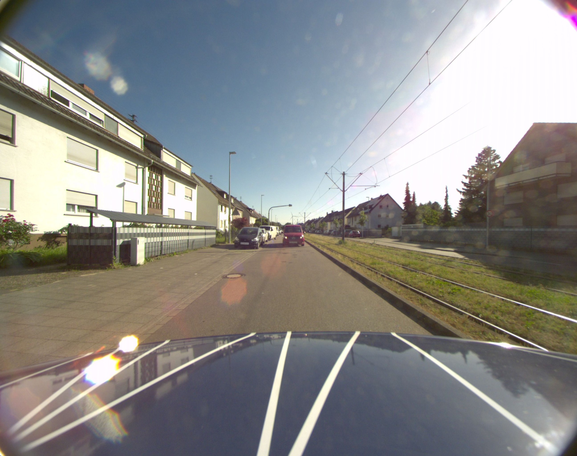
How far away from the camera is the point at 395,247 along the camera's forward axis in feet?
65.2

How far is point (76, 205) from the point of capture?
36.6 feet

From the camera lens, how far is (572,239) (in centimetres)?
1350

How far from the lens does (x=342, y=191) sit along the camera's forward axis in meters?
20.1

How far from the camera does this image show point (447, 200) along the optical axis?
4969 cm

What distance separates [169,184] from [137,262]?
14650mm

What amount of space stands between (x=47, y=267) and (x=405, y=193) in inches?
2271

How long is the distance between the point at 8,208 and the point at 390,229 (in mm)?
54499

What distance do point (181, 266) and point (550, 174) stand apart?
2899 cm

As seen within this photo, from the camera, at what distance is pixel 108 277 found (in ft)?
19.9

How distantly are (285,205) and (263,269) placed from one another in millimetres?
26982

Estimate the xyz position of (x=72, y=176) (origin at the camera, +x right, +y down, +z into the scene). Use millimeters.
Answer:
(-11622, -2855, 10835)

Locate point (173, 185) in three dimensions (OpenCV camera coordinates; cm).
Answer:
(-1175, -452, 2043)

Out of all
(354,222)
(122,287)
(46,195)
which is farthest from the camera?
(354,222)

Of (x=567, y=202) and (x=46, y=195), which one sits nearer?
(x=46, y=195)

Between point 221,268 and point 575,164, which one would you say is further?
point 575,164

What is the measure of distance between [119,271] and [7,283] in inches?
86.2

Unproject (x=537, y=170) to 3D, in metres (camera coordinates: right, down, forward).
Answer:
(22.38, -5.37, 18.33)

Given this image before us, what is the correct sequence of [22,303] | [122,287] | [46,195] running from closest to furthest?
[22,303] < [122,287] < [46,195]

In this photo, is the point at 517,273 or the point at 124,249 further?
the point at 517,273

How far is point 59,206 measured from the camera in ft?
33.7

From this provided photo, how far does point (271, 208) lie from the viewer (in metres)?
34.8

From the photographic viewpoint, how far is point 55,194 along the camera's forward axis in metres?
10.1
